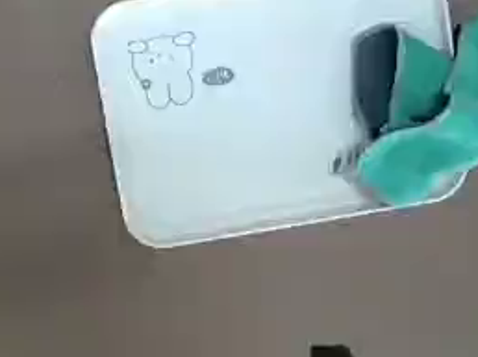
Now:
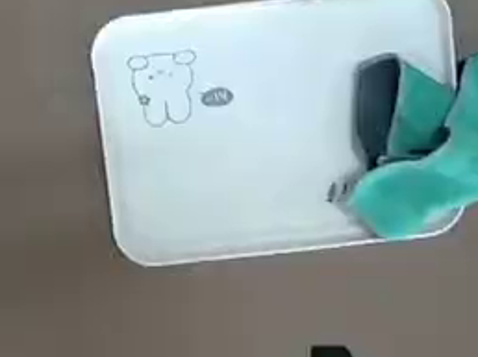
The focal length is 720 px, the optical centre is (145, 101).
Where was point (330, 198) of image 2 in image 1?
[336, 170]
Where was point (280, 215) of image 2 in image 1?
[287, 190]
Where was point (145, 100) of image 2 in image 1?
[147, 84]
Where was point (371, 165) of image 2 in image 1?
[374, 135]
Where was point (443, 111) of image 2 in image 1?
[442, 77]
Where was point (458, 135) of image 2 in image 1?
[458, 100]
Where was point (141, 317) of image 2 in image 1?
[155, 299]
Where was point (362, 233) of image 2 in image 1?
[369, 203]
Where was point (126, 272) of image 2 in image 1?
[138, 255]
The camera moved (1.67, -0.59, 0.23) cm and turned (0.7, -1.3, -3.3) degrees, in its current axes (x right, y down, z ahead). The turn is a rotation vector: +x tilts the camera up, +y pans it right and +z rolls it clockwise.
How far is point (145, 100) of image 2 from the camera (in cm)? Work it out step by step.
In image 1: (147, 84)
Lens distortion: small
Corrected for the turn = (147, 84) rotated by (-0.7, 1.3, 3.3) degrees = (164, 93)
Shift in x = 164 − 145 = 19 px
Pixels from centre = 164 − 145 = 19 px
Depth = (focal length × move right − pixels from centre × move ahead) / shift = (720 × 1.67 − 19 × 0.23) / 19 = (1202.4 − 4.37) / 19 = 1198.03 / 19 = 63.1 cm
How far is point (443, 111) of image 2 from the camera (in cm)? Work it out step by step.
In image 1: (442, 77)
Lens distortion: small
Corrected for the turn = (442, 77) rotated by (-0.7, 1.3, 3.3) degrees = (462, 103)
Shift in x = 462 − 443 = 19 px
Pixels from centre = 462 − 145 = 317 px
Depth = (focal length × move right − pixels from centre × move ahead) / shift = (720 × 1.67 − 317 × 0.23) / 19 = (1202.4 − 72.91) / 19 = 1129.49 / 19 = 59.4 cm
